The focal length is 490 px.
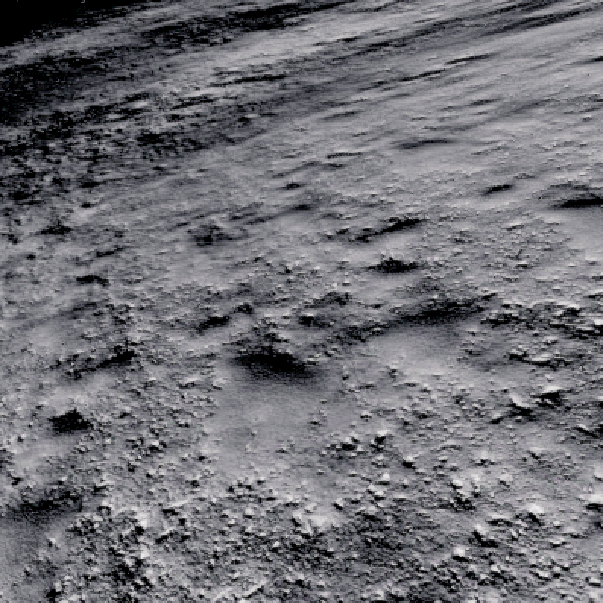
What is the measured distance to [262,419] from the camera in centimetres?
439

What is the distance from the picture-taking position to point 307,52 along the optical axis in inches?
841

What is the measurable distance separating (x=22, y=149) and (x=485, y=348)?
2383 centimetres

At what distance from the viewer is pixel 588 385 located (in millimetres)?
3539

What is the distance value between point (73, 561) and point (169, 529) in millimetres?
835

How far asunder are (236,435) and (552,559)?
266 centimetres

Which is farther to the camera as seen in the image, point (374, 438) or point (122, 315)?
point (122, 315)

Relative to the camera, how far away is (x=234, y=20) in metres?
33.8

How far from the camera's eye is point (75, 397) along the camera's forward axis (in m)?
5.77

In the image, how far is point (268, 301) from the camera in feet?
20.1

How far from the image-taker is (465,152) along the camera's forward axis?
7.99 metres

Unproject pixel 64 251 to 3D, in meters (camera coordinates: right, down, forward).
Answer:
(-5.11, -1.03, 10.74)

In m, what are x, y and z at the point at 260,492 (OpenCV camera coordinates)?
(-0.32, 1.51, 3.70)

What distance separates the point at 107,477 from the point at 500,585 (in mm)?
3462

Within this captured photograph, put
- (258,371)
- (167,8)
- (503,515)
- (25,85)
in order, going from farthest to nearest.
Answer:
(167,8)
(25,85)
(258,371)
(503,515)

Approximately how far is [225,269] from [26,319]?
3.72 metres

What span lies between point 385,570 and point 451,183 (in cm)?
574

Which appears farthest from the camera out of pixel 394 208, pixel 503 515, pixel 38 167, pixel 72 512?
pixel 38 167

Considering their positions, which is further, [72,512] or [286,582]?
[72,512]

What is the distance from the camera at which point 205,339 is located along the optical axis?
5.87 m

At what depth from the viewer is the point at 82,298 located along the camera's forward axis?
8.23 meters

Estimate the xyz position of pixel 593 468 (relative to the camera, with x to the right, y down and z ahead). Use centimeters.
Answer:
(187, 108, 299)

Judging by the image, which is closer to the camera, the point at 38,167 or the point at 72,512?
the point at 72,512
